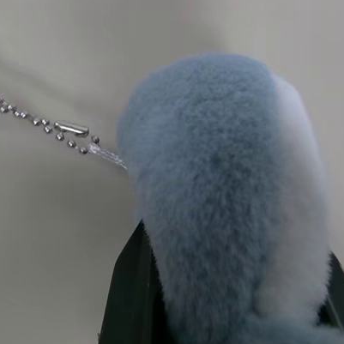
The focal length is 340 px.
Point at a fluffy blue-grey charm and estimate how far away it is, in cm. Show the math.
Position in the image: (226, 196)
Edge pixels: (153, 248), (326, 198)
Apparent size = √((326 − 153)² + (248 − 198)²) = 180 px
Actual size ≈ 3.4 cm
Distance = focal length × actual size / apparent size = 340 × 3.4 / 180 = 6.4 cm
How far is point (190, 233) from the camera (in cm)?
5.9
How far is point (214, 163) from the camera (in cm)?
6.0
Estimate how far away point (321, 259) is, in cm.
6.1
